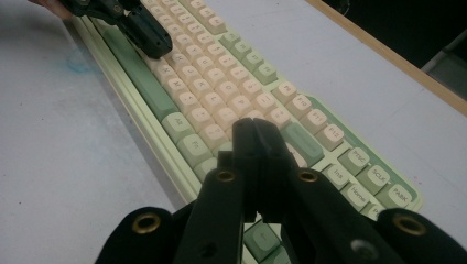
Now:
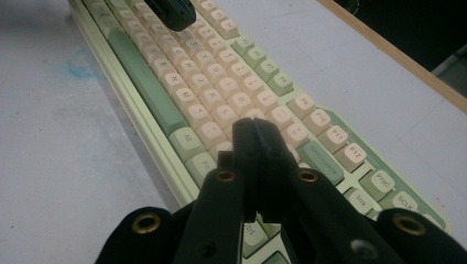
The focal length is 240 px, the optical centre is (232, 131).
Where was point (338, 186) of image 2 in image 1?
[319, 163]
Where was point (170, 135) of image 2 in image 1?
[162, 120]
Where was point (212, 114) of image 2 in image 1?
[201, 101]
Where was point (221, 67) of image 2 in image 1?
[210, 59]
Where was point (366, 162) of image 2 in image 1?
[344, 141]
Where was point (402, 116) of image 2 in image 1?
[383, 103]
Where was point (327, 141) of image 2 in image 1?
[308, 123]
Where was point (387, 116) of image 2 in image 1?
[369, 103]
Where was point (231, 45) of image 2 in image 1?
[219, 40]
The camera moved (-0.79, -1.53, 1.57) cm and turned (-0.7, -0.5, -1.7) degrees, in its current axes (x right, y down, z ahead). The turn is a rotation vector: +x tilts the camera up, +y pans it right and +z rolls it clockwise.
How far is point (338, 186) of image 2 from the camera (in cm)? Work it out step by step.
Same point in image 1: (319, 163)
Lens distortion: small
Without the rotation = (319, 163) rotated by (0.7, 0.5, 1.7) degrees = (320, 163)
Shift in y = 163 − 186 = -23 px
Pixels from centre = 163 − 131 = 32 px
Depth = (focal length × move down − pixels from centre × move ahead) ÷ shift = (240 × (-1.53) − 32 × 1.57) ÷ (-23) = (-367.2 − 50.24) ÷ (-23) = -417.44 ÷ (-23) = 18.1 cm
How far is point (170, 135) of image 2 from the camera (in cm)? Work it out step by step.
Same point in image 1: (162, 120)
Lens distortion: small
Without the rotation = (162, 120) rotated by (0.7, 0.5, 1.7) degrees = (165, 115)
Shift in y = 115 − 135 = -20 px
Pixels from centre = 115 − 131 = -16 px
Depth = (focal length × move down − pixels from centre × move ahead) ÷ shift = (240 × (-1.53) − (-16) × 1.57) ÷ (-20) = (-367.2 − (-25.12)) ÷ (-20) = -342.08 ÷ (-20) = 17.1 cm
